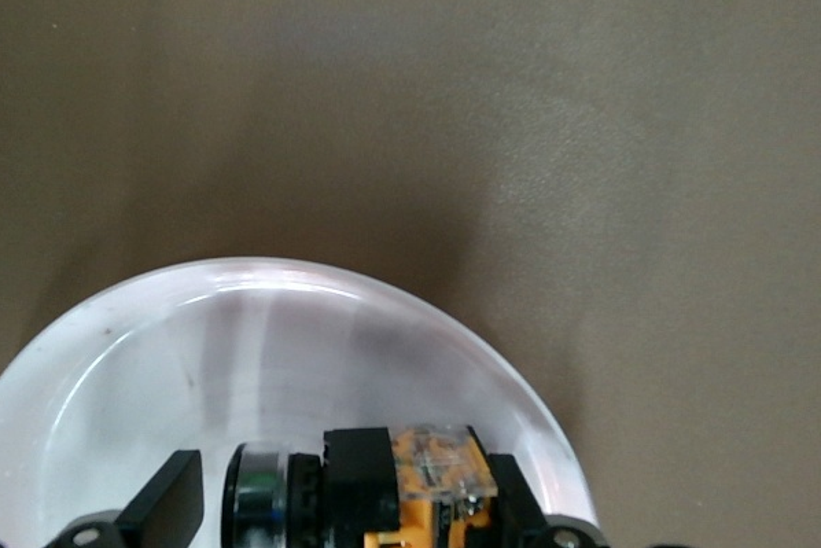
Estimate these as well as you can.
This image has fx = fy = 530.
I'm aiming for the orange switch near (404, 500): left or right from here? Right
